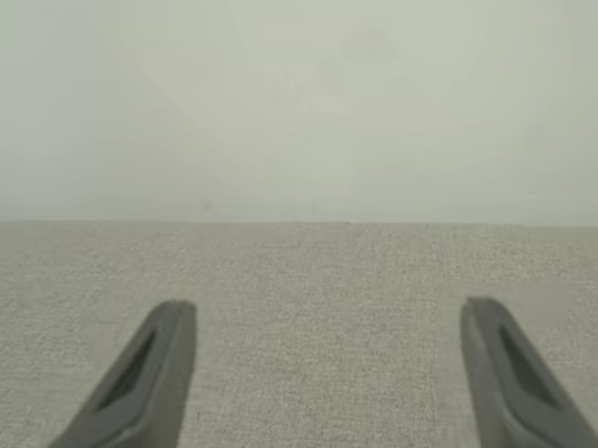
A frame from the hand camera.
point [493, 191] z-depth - 56.4 cm.
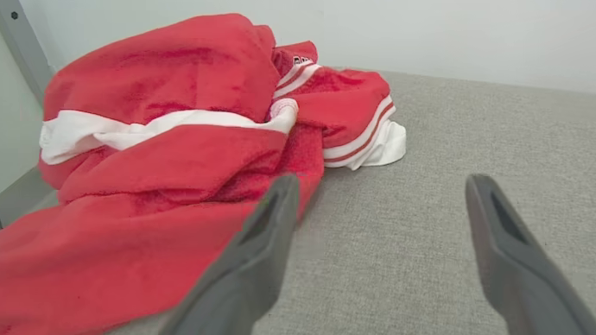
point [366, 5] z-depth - 56.0 cm.
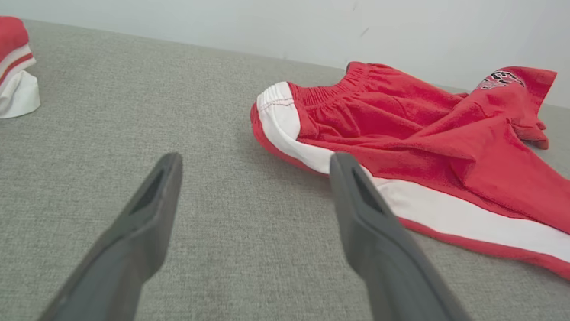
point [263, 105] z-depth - 23.0 cm.
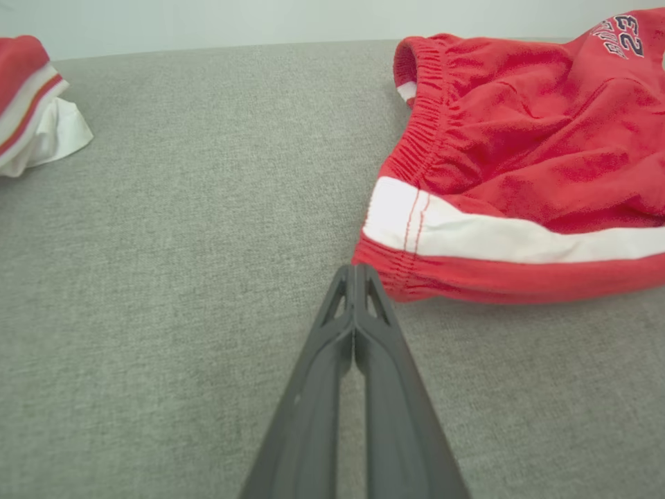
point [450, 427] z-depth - 11.4 cm.
